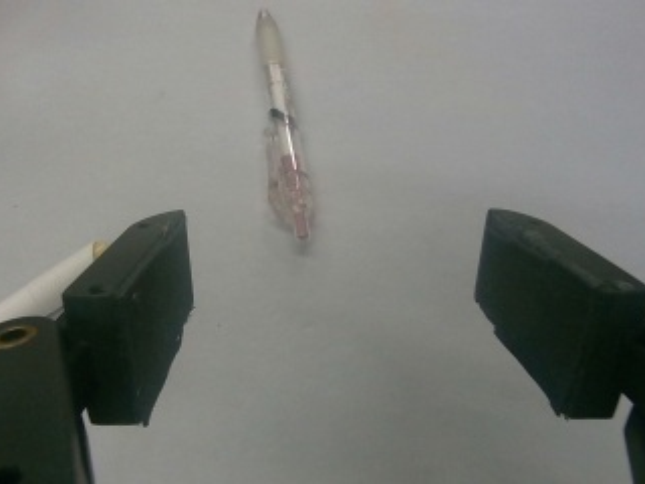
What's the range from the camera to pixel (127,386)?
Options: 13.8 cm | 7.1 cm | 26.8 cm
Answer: 7.1 cm
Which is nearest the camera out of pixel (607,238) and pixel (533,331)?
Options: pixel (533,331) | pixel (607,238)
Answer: pixel (533,331)
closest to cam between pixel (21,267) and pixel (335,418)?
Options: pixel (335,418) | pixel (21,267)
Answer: pixel (335,418)
